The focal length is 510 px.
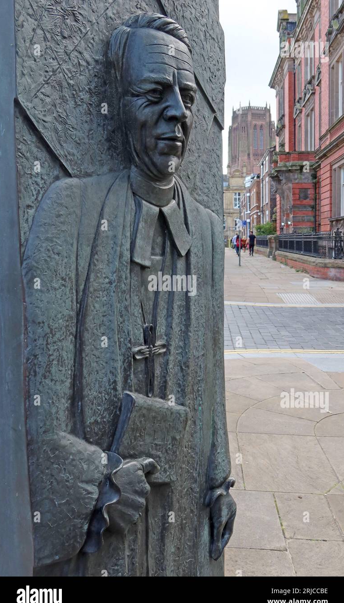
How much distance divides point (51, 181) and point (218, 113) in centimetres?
92

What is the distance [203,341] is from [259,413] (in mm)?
3278

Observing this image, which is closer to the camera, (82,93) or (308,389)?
(82,93)

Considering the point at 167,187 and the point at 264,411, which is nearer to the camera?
the point at 167,187

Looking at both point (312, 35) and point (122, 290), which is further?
point (312, 35)

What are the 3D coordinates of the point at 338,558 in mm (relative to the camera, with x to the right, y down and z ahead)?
(900, 1387, 2758)

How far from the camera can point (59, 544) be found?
4.60ft

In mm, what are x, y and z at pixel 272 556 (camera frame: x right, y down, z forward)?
(550, 1391, 2780)

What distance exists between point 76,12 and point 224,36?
0.86 m

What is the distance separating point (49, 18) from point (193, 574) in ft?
6.11

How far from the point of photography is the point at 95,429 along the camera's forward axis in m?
1.51

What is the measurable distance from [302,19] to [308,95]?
4.68 m

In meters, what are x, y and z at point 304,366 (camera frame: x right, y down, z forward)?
(1.73, 0.84, 6.66)

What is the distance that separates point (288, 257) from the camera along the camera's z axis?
81.9 feet

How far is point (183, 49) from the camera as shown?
1557 mm

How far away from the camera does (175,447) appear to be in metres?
1.69

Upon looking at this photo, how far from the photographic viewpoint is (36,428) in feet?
4.49

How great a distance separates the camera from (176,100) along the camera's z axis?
150cm

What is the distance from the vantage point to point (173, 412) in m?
1.67

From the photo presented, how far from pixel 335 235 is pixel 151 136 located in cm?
1799

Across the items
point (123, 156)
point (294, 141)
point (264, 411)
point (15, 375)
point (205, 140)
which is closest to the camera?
point (15, 375)

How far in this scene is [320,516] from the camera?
10.4 ft

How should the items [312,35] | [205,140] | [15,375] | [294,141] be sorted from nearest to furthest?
1. [15,375]
2. [205,140]
3. [312,35]
4. [294,141]
